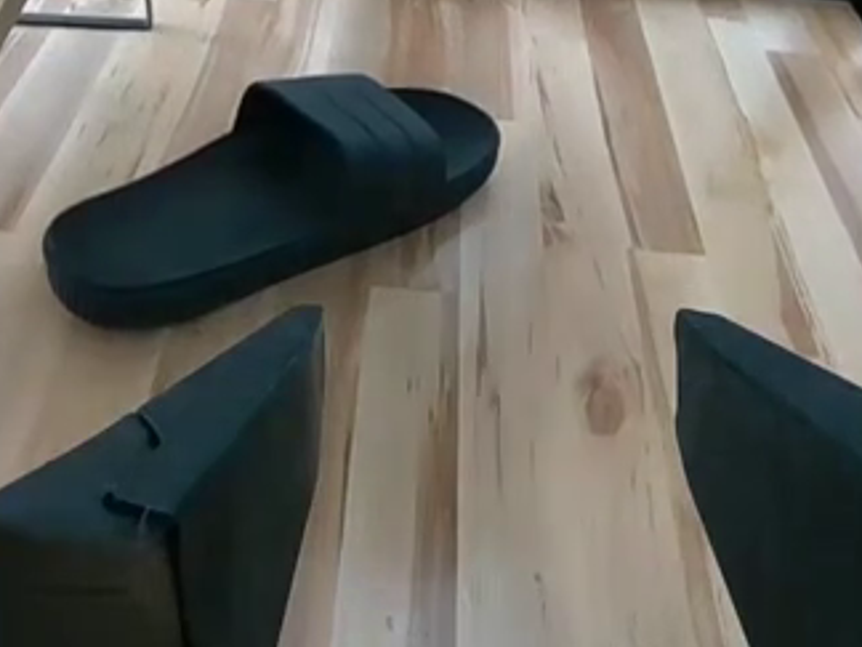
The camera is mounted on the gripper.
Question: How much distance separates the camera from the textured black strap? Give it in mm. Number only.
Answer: 424

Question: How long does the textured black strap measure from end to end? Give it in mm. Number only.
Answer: 101

